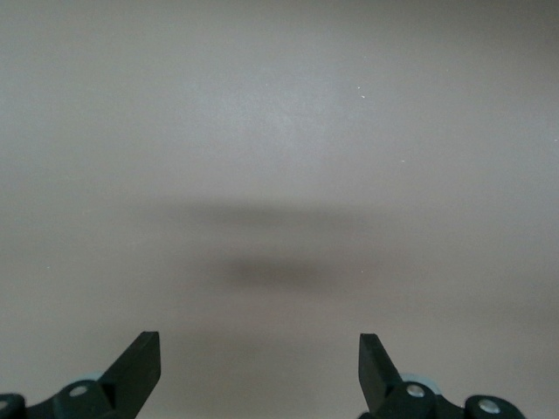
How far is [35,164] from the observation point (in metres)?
0.446

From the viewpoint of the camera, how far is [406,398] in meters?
0.092

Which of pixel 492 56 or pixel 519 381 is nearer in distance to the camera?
pixel 492 56

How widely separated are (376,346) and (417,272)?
0.385 meters

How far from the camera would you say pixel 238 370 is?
0.496 m

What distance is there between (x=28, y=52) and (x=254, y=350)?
493 mm

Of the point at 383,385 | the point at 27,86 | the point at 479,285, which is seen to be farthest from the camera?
the point at 479,285

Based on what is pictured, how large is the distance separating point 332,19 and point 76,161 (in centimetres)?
37.8

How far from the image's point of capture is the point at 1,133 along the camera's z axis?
1.212 ft

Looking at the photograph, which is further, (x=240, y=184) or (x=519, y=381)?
(x=519, y=381)

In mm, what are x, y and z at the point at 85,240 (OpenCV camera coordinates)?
(-269, 36, 461)

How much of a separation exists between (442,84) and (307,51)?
17.9 centimetres

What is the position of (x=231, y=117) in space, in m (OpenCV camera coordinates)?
(-0.065, -0.125, 0.438)

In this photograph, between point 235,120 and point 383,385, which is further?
point 235,120

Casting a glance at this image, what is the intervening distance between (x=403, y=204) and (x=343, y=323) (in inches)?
7.42

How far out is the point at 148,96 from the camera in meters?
0.433

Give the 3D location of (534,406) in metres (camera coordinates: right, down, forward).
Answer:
(0.397, 0.303, 0.533)

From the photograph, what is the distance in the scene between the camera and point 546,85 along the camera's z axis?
0.439 m

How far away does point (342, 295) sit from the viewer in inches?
18.89

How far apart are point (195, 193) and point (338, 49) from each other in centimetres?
26.2

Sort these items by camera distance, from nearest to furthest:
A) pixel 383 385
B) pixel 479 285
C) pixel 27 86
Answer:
pixel 383 385 < pixel 27 86 < pixel 479 285

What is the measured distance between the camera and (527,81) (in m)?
0.437

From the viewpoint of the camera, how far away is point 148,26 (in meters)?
0.420
